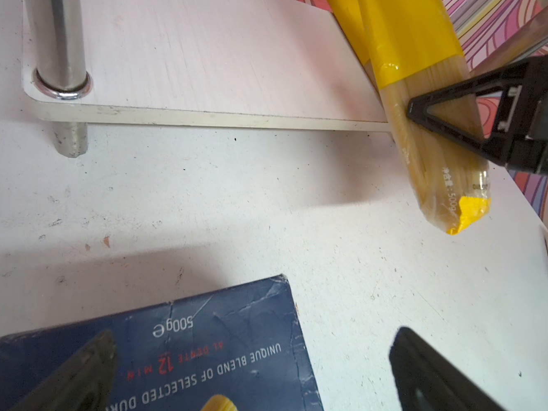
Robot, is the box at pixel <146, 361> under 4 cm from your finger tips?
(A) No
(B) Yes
A
